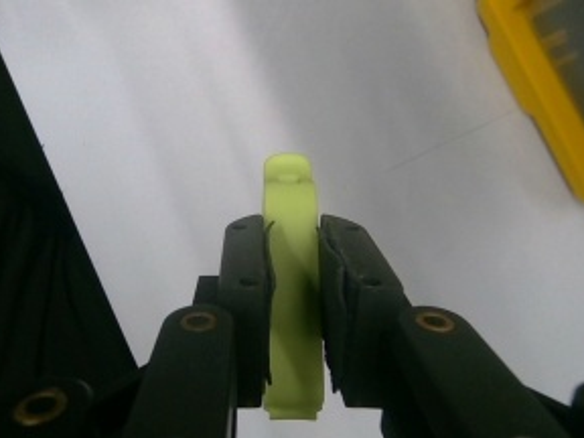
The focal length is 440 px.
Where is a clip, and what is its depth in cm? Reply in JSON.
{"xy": [293, 305], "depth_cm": 9.8}
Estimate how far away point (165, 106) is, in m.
0.310
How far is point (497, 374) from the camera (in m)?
0.061
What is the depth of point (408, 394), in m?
0.066
